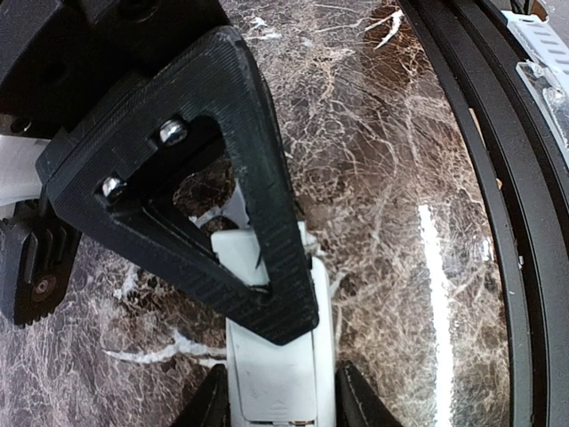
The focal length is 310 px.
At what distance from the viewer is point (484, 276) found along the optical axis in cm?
10.0

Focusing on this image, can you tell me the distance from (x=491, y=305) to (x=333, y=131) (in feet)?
0.349

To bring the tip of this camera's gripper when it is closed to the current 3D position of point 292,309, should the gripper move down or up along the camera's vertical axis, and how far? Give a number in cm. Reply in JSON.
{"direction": "up", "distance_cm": 2.9}

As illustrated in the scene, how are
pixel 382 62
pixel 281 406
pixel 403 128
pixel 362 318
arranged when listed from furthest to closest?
pixel 382 62 > pixel 403 128 > pixel 362 318 > pixel 281 406

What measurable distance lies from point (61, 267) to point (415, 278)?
0.145m

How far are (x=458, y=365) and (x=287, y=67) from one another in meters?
0.178

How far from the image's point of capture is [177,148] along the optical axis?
7.3cm

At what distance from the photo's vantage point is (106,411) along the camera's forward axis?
112mm

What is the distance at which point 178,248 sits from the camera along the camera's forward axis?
77 millimetres

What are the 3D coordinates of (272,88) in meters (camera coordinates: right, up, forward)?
(-0.003, 0.073, 0.166)

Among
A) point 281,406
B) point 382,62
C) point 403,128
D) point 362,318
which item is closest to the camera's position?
point 281,406

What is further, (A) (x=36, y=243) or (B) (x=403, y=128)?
(B) (x=403, y=128)

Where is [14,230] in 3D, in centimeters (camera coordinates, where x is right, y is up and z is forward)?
(-9.3, -0.6, 8.0)

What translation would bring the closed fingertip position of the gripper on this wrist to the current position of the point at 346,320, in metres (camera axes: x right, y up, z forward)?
(0.024, 0.014, 0.016)

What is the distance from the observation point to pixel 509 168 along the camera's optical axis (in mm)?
114

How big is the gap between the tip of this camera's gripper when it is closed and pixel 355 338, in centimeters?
3.0

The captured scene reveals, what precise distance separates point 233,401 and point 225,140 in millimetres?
77

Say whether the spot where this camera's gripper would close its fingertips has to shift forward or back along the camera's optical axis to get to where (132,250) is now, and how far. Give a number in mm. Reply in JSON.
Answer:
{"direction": "back", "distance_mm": 19}

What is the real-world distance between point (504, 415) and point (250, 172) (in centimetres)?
12.7

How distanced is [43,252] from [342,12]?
232mm

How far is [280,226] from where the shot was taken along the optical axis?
72 millimetres

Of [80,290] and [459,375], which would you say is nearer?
[459,375]

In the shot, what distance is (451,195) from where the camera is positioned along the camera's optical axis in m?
0.117

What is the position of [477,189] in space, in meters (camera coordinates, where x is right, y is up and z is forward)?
(0.089, 0.011, 0.115)

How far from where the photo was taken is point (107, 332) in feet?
0.424

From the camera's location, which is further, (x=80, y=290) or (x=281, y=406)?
(x=80, y=290)

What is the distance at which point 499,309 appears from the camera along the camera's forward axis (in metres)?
0.094
